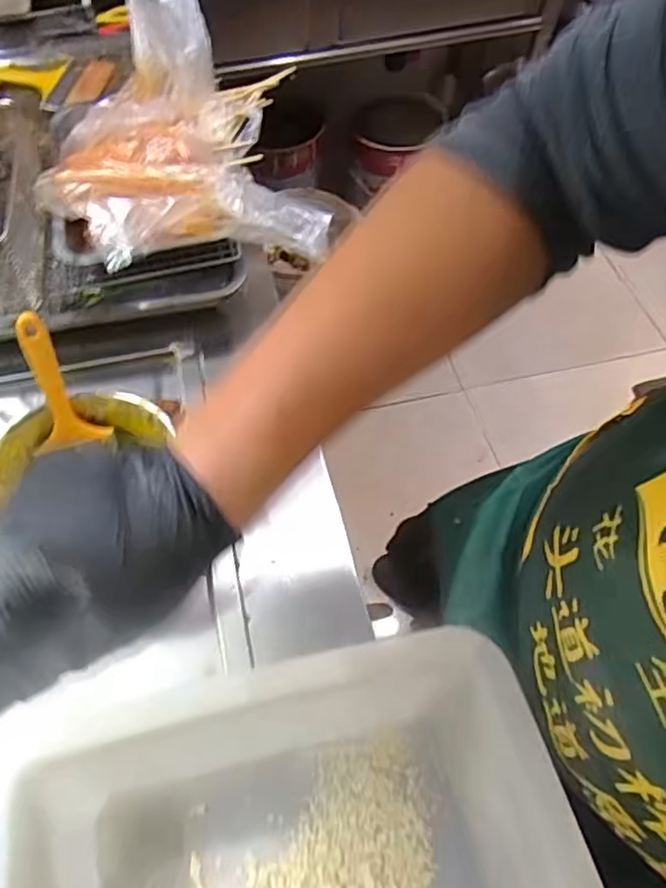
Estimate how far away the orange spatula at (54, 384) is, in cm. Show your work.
Opposite edges: (34, 311), (66, 448)
Actual span ≈ 12.9 cm
Span in the image = √((66 - 34)² + (448 - 311)²) = 141 px
Focal length ≈ 640 px
Distance = focal length × actual span / span in the image = 640 × 12.9 / 141 = 58.6 cm
